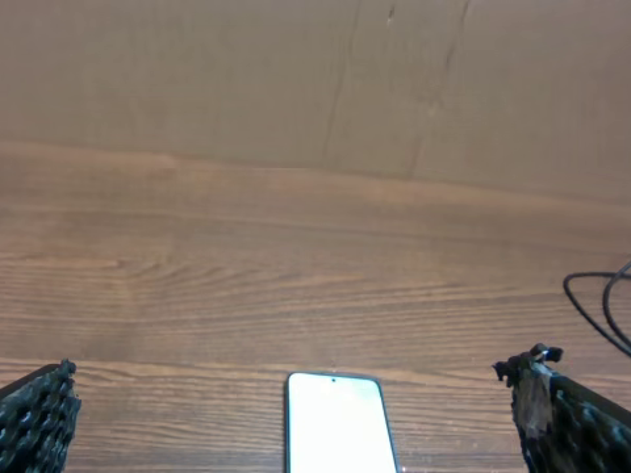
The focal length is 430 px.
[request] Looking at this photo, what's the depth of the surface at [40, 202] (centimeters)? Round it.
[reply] 46
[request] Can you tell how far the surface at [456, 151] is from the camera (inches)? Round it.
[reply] 27
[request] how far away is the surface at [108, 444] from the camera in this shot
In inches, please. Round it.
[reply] 10
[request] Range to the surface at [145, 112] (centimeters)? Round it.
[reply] 58
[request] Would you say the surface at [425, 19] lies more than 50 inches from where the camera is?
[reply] no
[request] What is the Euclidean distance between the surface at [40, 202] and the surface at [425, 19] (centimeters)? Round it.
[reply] 53
